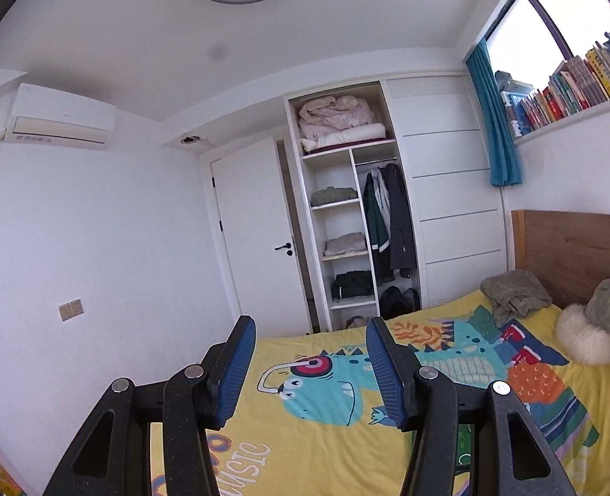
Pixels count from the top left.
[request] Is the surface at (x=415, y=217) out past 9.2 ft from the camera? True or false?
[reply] False.
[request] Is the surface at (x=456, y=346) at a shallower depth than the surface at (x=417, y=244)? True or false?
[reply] True.
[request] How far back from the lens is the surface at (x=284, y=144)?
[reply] 7.3 ft.
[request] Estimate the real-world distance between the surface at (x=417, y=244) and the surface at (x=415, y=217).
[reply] 0.6 ft.
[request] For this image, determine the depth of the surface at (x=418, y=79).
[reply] 4.9 ft.
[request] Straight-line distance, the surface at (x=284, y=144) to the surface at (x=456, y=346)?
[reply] 6.7 ft.
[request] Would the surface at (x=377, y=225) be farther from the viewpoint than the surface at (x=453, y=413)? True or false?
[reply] True.
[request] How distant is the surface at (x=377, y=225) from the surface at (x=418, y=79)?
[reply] 3.9 ft.
